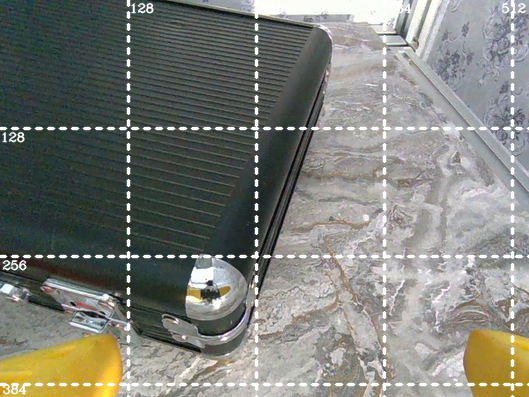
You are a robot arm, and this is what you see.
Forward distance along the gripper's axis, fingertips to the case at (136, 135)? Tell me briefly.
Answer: The case at (136, 135) is 7.7 cm ahead.
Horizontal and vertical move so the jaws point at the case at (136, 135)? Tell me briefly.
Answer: Shift it 6.4 cm to the left and 4.0 cm up.
